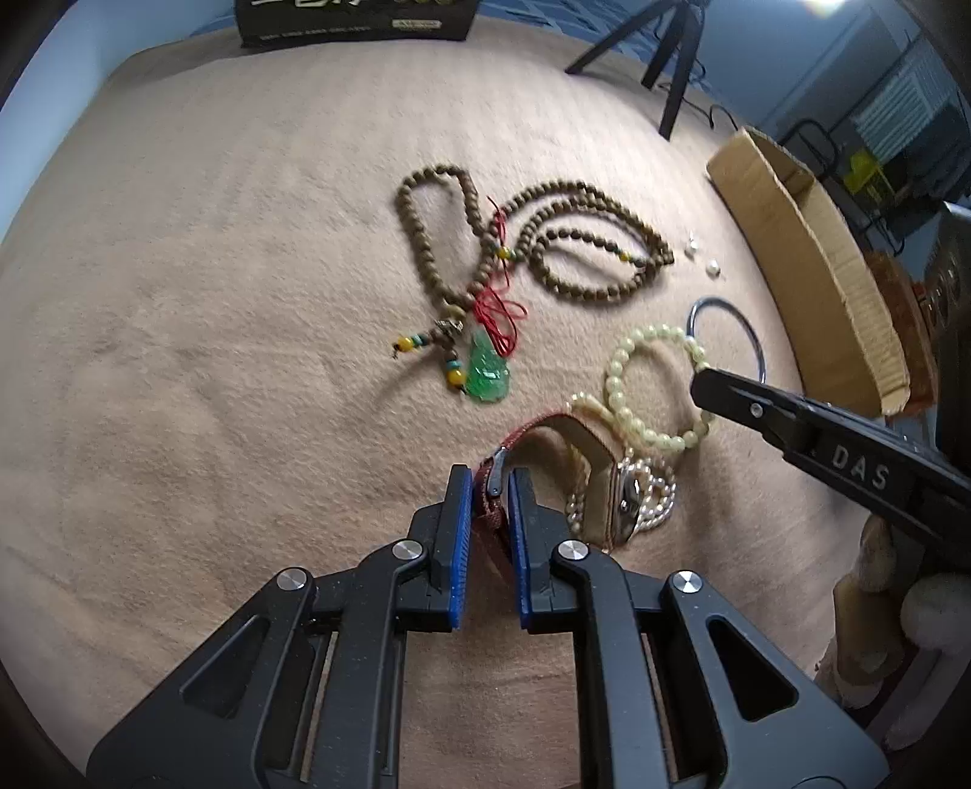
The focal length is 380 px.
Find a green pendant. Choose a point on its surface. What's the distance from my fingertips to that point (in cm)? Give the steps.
Where the fingertips would meet: at (486, 480), depth ≈ 13.1 cm
Green pendant: at (487, 382), depth ≈ 14.7 cm
Ahead = object depth − fingertip depth = 14.7 − 13.1 = 1.6 cm
Right of the fingertips ≈ 0.0 cm
Down from the fingertips ≈ -3.5 cm
Total distance = √(ahead² + right² + down²) = √(1.6² + 0.0² + (-3.5)²) = 3.8 cm
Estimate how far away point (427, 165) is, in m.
0.18
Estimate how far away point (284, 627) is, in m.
0.05
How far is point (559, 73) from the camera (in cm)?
26.9
